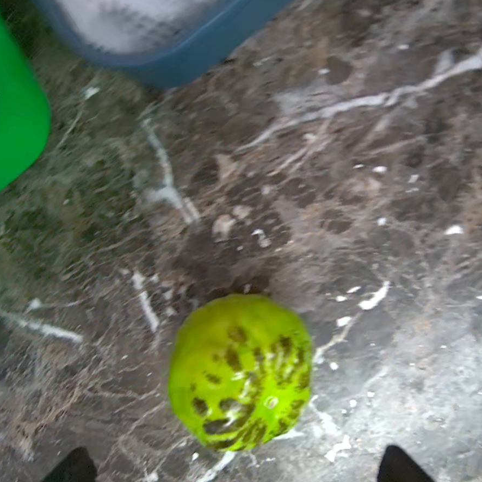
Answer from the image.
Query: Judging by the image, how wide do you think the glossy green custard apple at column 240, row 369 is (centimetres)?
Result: 6.6 cm.
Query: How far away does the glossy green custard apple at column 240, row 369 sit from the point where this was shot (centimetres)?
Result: 16.0 cm.
